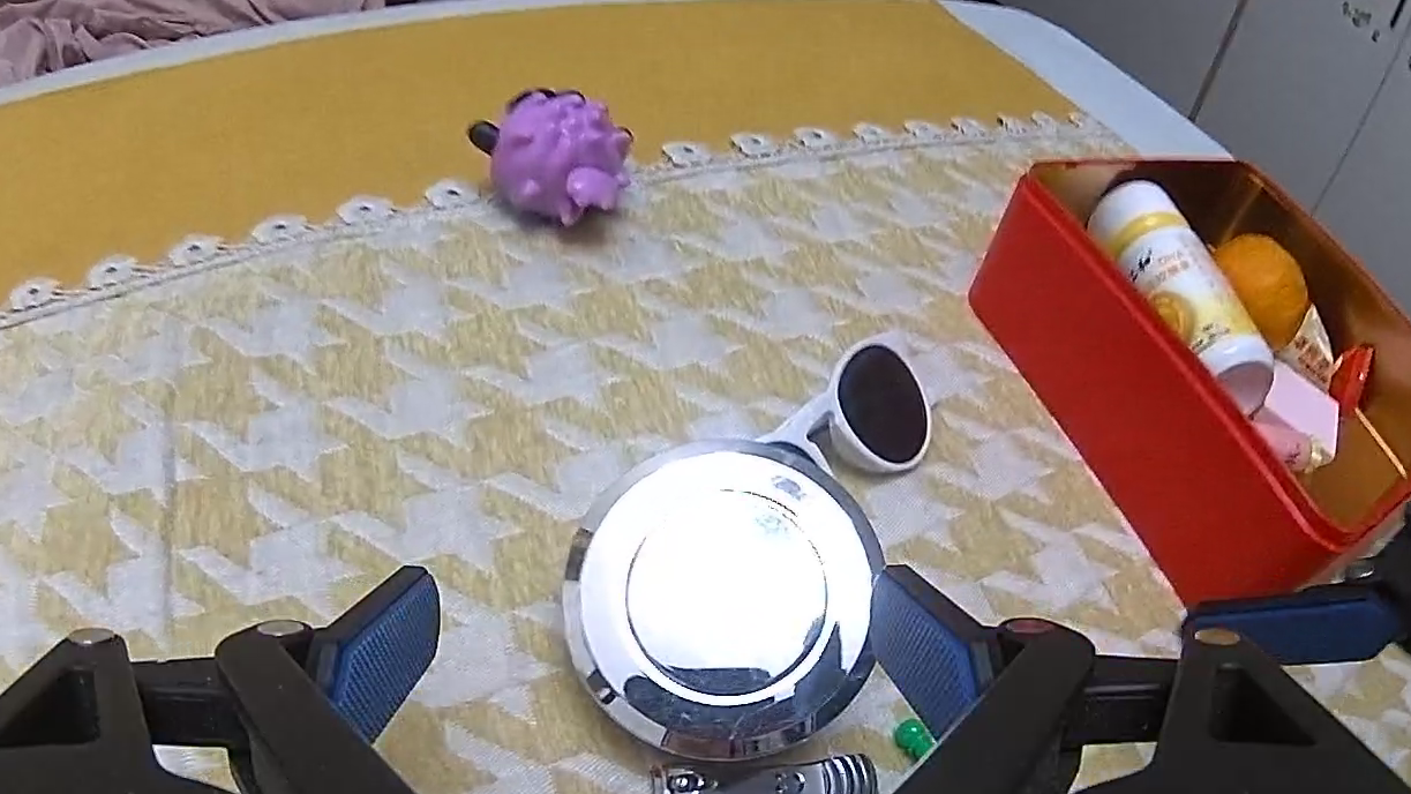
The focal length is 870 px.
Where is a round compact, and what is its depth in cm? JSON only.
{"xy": [719, 582], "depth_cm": 19.2}
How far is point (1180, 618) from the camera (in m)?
0.239
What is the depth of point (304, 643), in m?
0.100
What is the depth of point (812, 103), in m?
0.429
